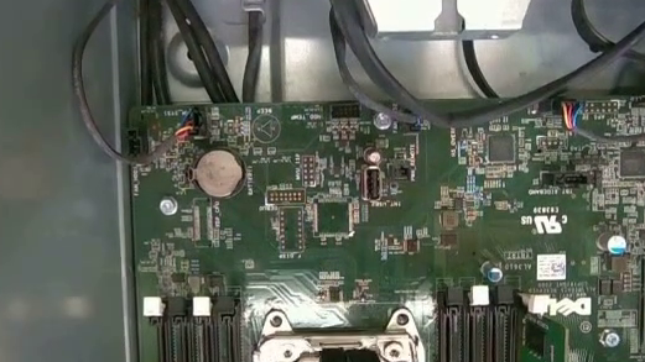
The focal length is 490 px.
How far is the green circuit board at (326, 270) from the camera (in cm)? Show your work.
Real size ≈ 22.5 cm
Opposite edges: (135, 269), (641, 273)
Size in the image = √((641 - 135)² + (273 - 269)²) = 506 px
Distance from the camera = focal length × real size / size in the image = 490 × 22.5 / 506 = 21.8 cm
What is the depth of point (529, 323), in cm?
20.4
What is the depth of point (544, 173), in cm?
21.3
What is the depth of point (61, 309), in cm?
16.2
